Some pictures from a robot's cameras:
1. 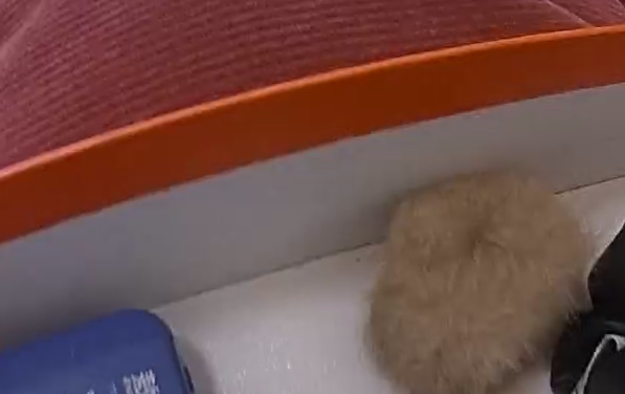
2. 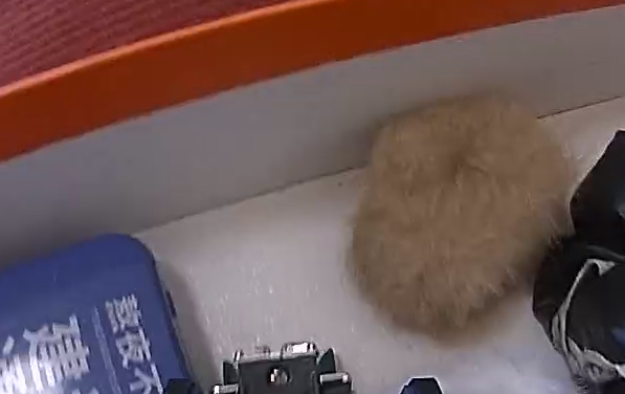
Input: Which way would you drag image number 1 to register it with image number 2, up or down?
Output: Up
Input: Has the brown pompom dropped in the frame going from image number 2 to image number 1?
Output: Yes
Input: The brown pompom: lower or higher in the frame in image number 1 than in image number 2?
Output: Lower
